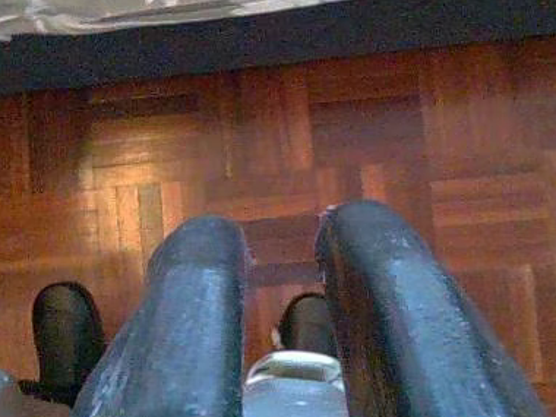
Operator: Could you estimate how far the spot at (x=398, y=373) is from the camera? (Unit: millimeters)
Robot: The spot at (x=398, y=373) sits about 61mm away.
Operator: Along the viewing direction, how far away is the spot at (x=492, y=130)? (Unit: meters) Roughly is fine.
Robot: Estimated at 0.69m.
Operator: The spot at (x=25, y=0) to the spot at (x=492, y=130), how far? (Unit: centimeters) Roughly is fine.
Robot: Best guess: 51cm.
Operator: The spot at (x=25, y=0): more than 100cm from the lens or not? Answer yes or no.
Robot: No.
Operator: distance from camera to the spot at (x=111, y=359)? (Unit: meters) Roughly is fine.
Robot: Roughly 0.06m from the viewpoint.
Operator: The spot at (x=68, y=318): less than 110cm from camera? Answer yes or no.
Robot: Yes.
